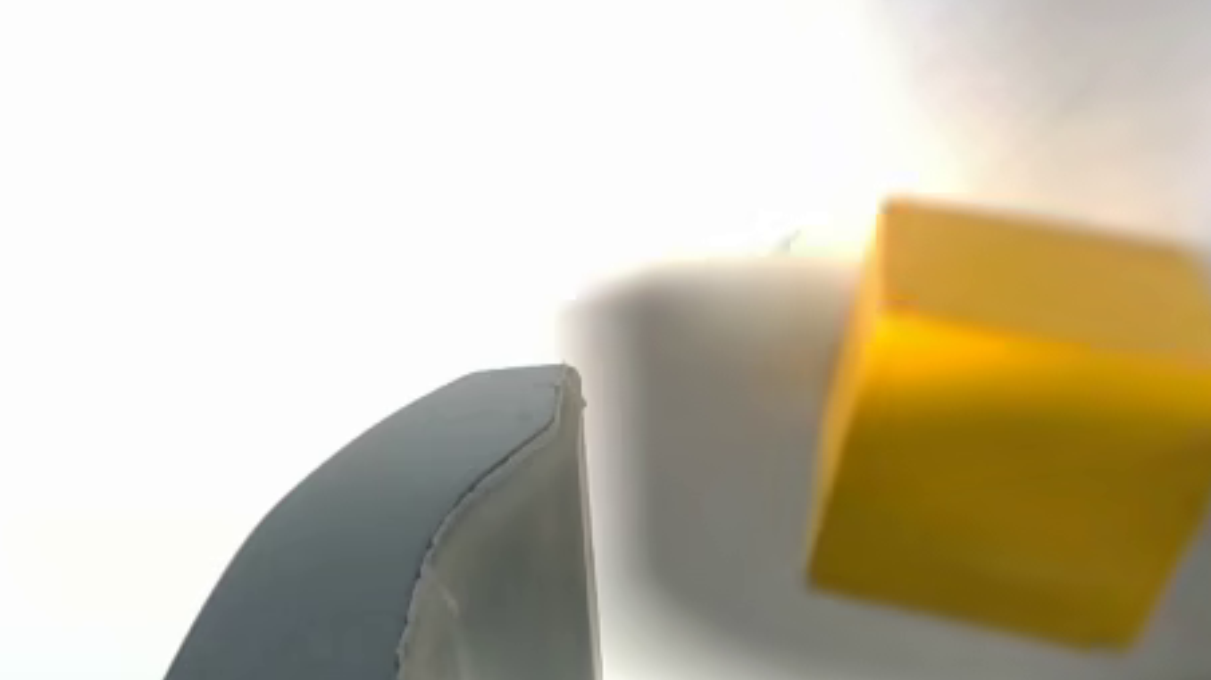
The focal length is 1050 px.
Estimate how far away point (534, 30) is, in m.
0.144
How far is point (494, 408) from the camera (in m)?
0.110
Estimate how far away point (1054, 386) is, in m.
0.113
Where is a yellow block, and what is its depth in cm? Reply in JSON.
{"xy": [1032, 427], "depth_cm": 11.6}
